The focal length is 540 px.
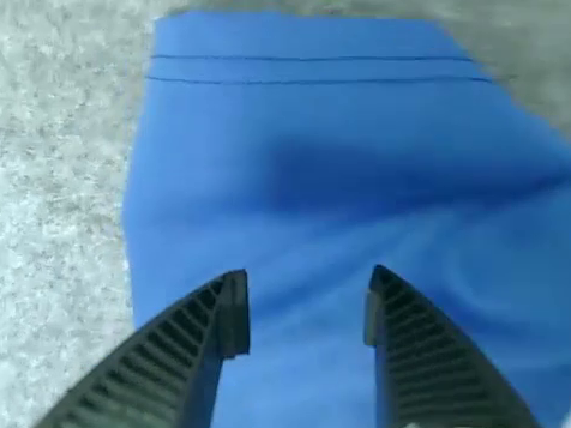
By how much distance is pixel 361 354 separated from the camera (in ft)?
0.519

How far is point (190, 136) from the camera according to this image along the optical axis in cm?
16.0

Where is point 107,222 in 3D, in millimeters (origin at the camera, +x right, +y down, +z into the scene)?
(-55, 3, 166)

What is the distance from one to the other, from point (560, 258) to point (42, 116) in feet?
0.505

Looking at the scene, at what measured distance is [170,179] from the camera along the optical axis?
163 mm

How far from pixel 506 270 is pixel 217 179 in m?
0.085

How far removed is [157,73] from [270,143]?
39 mm

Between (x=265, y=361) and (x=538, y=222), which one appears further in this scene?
(x=265, y=361)

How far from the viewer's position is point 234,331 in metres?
0.122

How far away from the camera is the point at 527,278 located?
0.149 m

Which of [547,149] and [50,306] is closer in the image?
[547,149]

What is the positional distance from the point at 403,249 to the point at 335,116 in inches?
1.66

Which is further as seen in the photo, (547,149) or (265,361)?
(265,361)

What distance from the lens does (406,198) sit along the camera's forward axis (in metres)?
0.154

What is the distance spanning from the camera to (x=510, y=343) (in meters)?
0.152

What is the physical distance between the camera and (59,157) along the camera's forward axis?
6.46 inches

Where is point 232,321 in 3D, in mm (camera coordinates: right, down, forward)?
(-12, 24, 121)

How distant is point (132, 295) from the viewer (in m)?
0.170

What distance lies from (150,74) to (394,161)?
7.5 centimetres

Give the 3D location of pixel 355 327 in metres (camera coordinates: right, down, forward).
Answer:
(0.020, 0.032, 0.155)

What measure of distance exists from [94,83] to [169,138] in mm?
28
